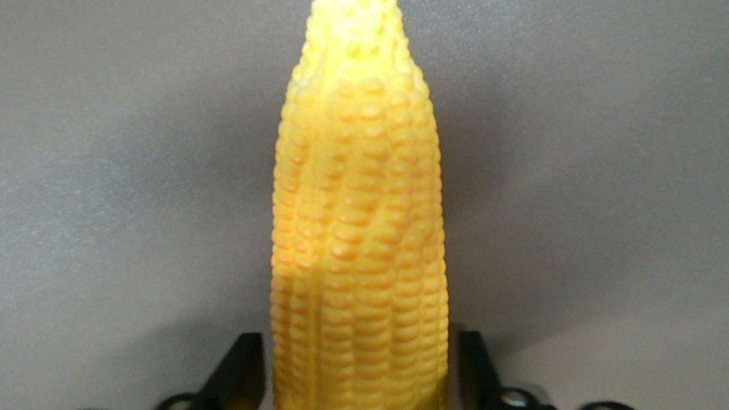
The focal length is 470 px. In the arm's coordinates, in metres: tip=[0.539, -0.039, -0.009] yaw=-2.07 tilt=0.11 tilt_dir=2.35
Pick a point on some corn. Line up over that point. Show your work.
Corn: at (358, 291)
Going straight down, the gripper lands at: (361, 349)
Offset right in the picture ≈ 0.005 m
Offset up in the picture ≈ 0.046 m
Picture right, in the arm's axes = (cos(yaw), sin(yaw)) = (cos(-2.07), sin(-2.07)) = (-0.479, -0.878)
Picture up, in the arm's axes = (-sin(yaw), cos(yaw)) = (0.878, -0.479)
Move = offset right × picture right + offset up × picture up = 0.005 × (-0.479, -0.878) + 0.046 × (0.878, -0.479) = (0.038, -0.026) m
Goal = tip + move = (0.539, -0.039) + (0.038, -0.026) = (0.577, -0.065) m
Distance to move = √(0.038² + (-0.026)²) = 0.046 m
Lined up to begin with (within 0.02 m)? 0.046 ≥ 0.02, so no
